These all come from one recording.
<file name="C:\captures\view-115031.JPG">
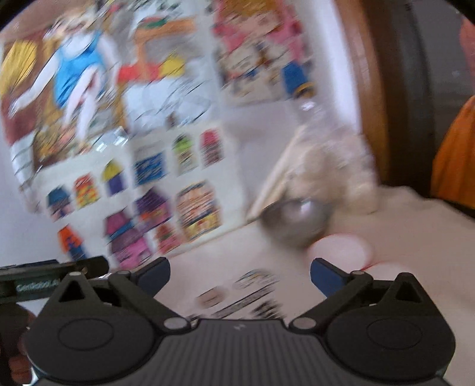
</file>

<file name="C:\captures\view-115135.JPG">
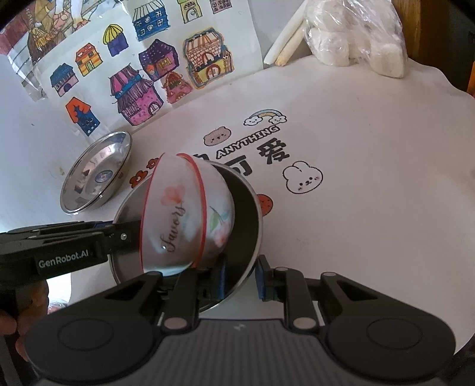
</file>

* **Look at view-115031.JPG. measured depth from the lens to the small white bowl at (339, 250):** 27.6 centimeters
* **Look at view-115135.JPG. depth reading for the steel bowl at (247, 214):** 13.7 centimeters
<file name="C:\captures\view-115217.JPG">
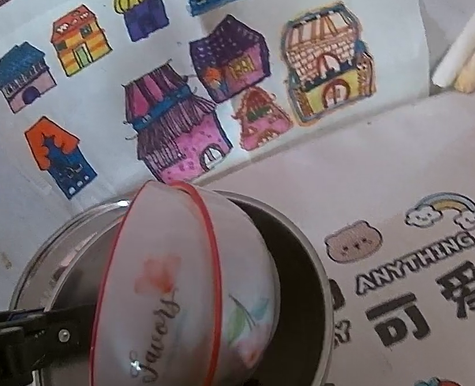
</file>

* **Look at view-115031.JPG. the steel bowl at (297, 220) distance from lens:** 37.8 centimeters
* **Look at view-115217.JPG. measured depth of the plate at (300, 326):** 12.8 centimeters
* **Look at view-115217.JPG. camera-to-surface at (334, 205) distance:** 32.0 centimeters
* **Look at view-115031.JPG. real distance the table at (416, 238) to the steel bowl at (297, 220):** 21.8 centimeters
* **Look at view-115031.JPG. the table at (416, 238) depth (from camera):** 27.5 centimeters
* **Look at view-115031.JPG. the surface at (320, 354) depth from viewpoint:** 4.2 centimeters
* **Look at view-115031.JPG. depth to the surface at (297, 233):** 31.8 centimeters
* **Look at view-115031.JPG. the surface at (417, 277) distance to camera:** 21.1 centimeters
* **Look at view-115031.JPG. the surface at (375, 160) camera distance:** 49.0 centimeters
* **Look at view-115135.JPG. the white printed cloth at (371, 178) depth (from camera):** 19.7 centimeters
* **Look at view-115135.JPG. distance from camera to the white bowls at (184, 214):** 10.5 centimeters
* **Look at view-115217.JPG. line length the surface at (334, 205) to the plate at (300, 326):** 20.2 centimeters
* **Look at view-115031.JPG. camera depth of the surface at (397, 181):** 52.1 centimeters
